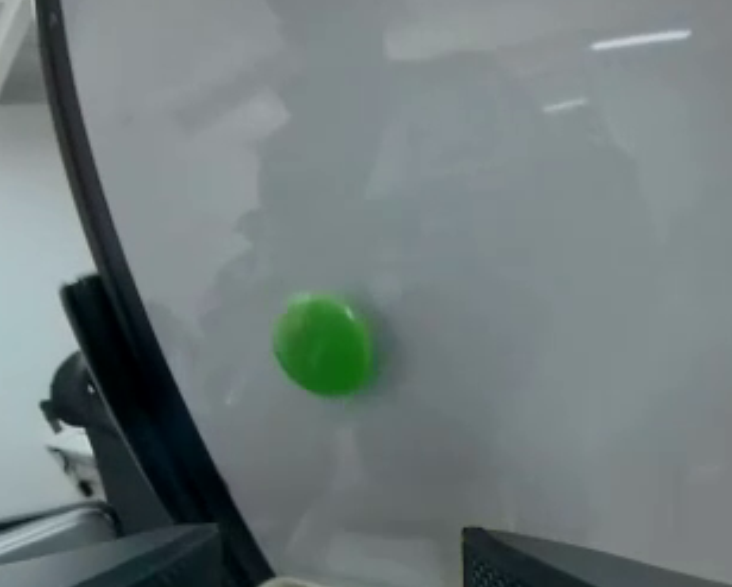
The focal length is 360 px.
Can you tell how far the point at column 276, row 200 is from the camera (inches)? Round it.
Roughly 5 in from the viewpoint.

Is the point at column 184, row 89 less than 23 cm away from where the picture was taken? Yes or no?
Yes.

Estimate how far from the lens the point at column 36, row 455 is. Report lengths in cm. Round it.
Estimated at 149 cm.

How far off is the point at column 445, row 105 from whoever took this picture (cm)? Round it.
It's roughly 10 cm from the lens.

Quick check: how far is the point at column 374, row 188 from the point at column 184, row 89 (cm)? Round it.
It comes to 9 cm.

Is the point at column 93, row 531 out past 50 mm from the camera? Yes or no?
Yes.

